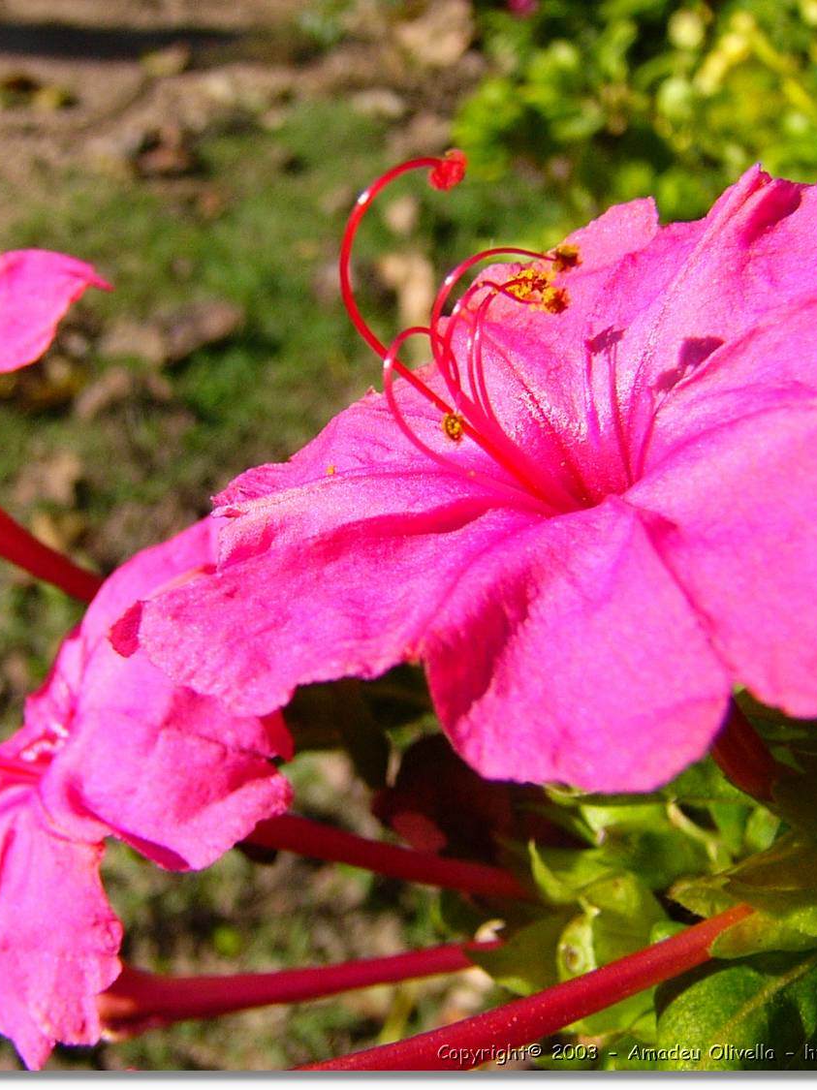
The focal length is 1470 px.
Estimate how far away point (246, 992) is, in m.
0.13
